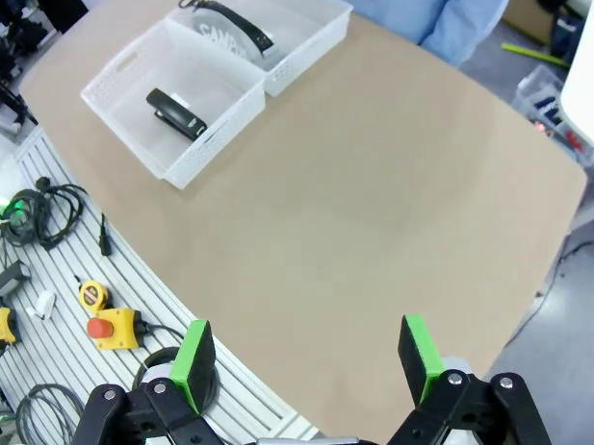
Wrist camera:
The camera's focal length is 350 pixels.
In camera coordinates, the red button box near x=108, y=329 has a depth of 52.5 centimeters.
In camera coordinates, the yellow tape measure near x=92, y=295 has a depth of 58.9 centimeters.
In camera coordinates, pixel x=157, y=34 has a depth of 56.5 centimeters.
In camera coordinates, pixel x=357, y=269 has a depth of 46.2 centimeters.
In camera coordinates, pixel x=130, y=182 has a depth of 53.9 centimeters.
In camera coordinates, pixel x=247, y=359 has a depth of 44.0 centimeters.
